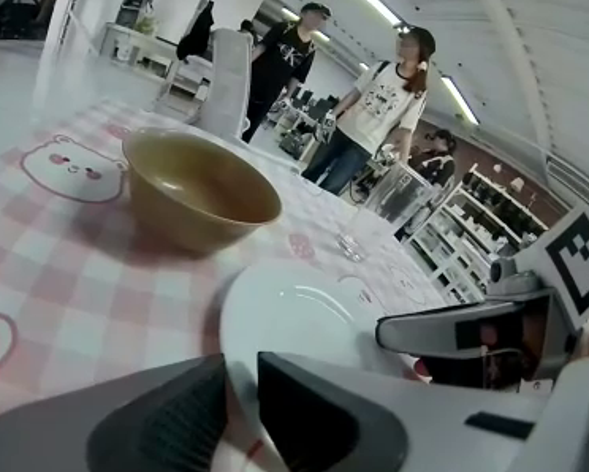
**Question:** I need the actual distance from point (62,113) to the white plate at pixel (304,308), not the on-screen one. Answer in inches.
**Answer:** approx. 12.4 inches

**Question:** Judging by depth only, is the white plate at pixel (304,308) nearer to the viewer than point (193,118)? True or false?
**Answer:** true

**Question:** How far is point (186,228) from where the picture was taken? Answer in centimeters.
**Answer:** approx. 11.9 centimeters

